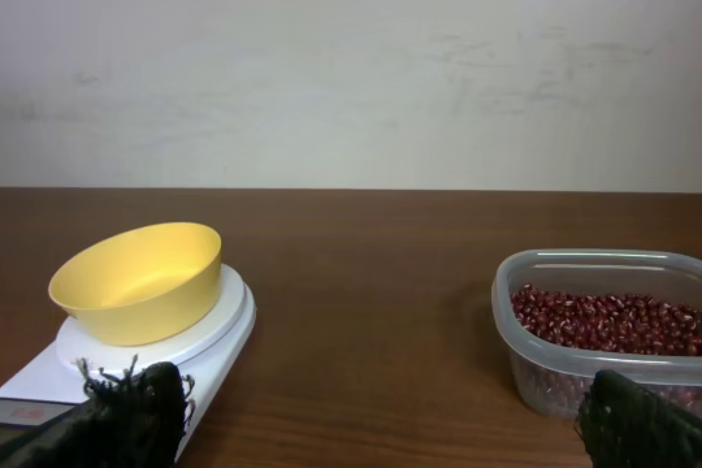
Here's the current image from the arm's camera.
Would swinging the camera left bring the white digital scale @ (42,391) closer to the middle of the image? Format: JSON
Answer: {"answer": "yes"}
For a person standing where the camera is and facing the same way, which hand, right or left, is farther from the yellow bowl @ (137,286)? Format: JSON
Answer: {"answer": "right"}
